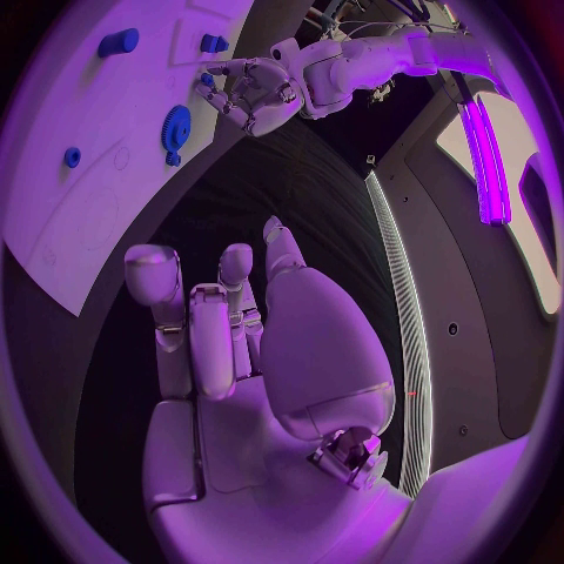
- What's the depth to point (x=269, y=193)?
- Point (x=269, y=193) sits about 99.3cm away.
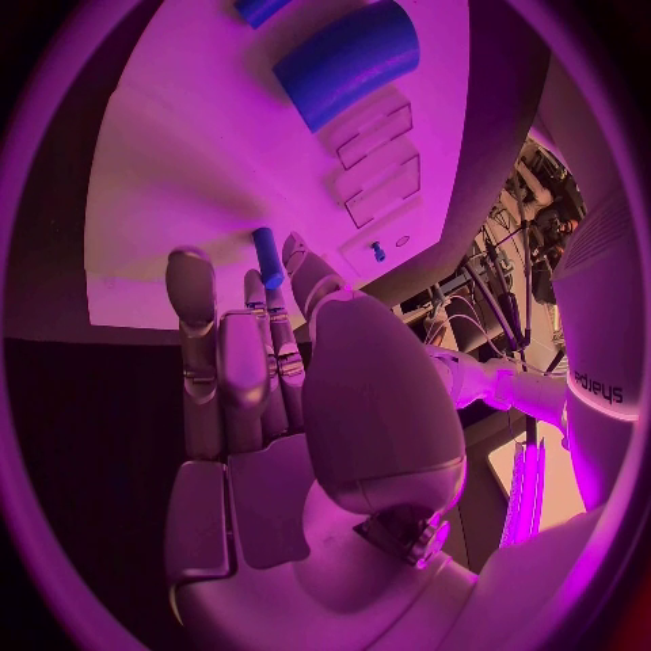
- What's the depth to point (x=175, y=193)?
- Point (x=175, y=193) sits about 8.2cm away.
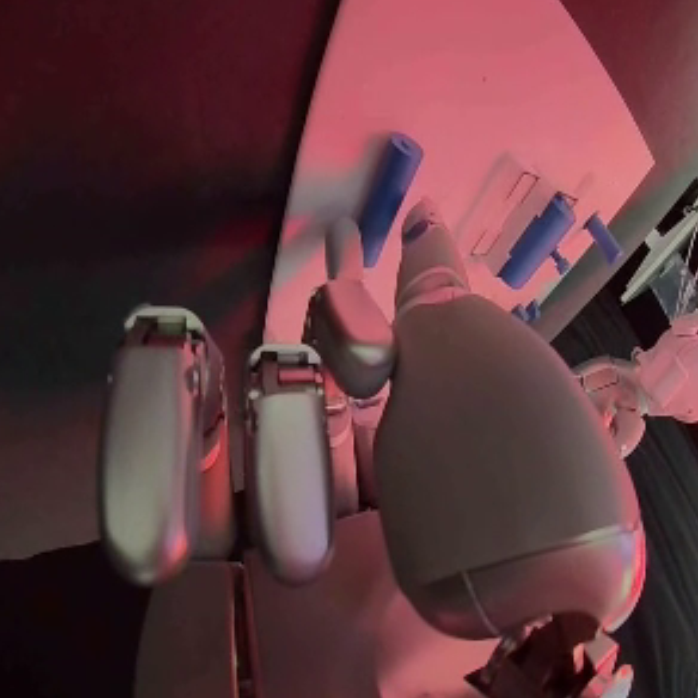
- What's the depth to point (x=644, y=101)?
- Point (x=644, y=101) sits about 14.9cm away.
